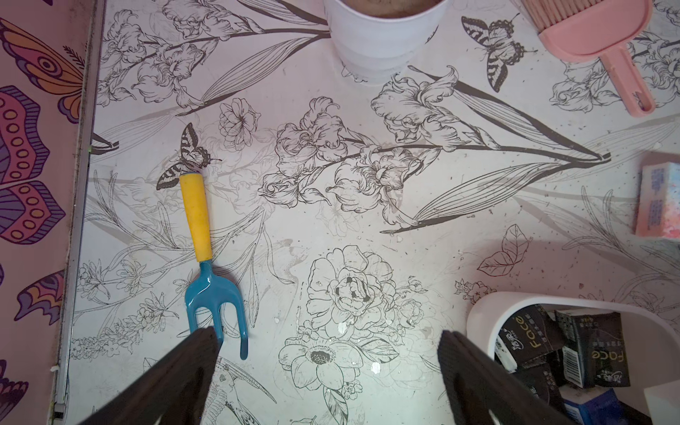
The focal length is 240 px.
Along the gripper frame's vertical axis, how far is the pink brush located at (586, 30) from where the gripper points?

Up by 13.7 cm.

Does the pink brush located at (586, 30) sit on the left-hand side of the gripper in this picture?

Nope.

